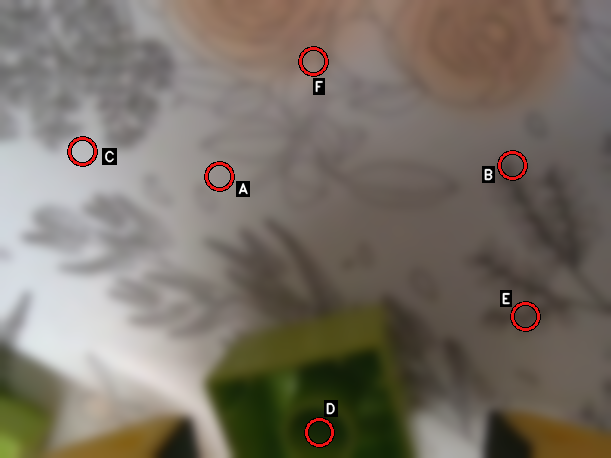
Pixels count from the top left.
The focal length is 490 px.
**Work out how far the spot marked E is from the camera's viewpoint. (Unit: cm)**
9.6 centimeters

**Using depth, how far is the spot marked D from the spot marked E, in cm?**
4.7 centimeters

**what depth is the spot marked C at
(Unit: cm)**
10.5 centimeters

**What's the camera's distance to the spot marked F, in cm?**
9.4 centimeters

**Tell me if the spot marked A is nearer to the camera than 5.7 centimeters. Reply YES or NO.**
NO

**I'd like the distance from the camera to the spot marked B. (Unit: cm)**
9.1 centimeters

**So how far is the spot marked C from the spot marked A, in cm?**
3.0 centimeters

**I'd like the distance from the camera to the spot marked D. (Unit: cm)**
8.8 centimeters

